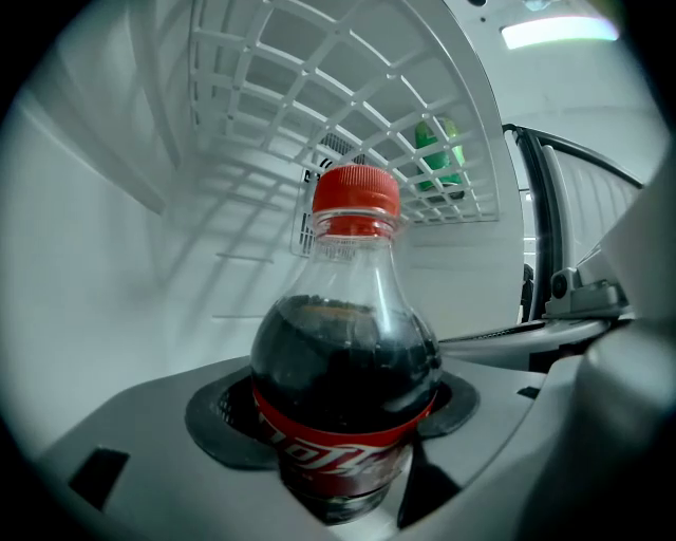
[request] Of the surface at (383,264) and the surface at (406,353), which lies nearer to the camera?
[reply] the surface at (406,353)
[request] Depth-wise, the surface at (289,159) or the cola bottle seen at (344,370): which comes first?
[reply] the cola bottle seen at (344,370)
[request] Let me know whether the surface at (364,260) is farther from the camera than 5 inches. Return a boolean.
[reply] false
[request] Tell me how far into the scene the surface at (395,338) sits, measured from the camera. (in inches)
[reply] approx. 3.1 inches
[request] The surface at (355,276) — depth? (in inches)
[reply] approx. 3.8 inches
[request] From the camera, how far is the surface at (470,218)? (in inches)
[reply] approx. 7.9 inches
